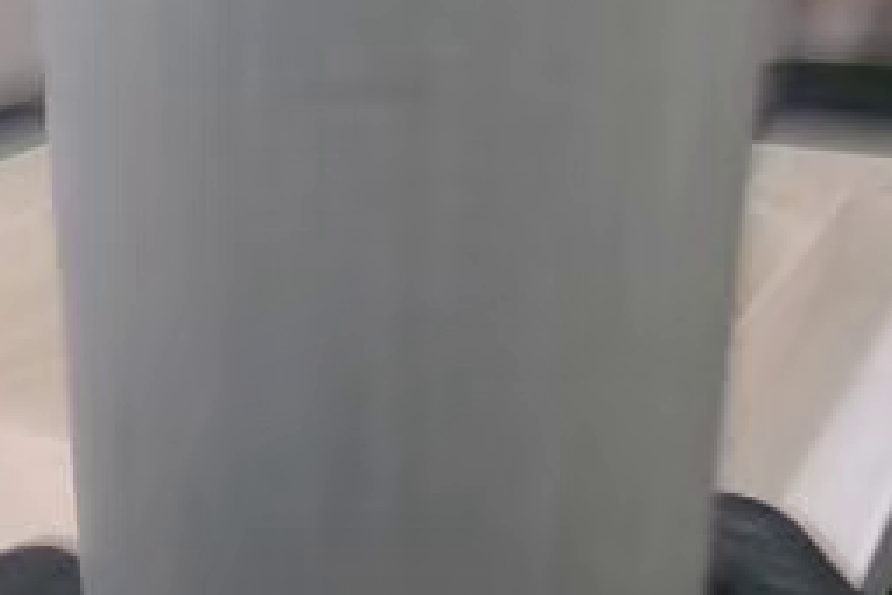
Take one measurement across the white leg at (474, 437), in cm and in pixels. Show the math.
Actual span: about 3.2 cm
Edge pixels: (78, 437), (715, 437)
Span in the image = 715 - 78 = 637 px
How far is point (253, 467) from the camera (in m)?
0.07
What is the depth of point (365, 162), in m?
0.06
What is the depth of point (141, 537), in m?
0.07
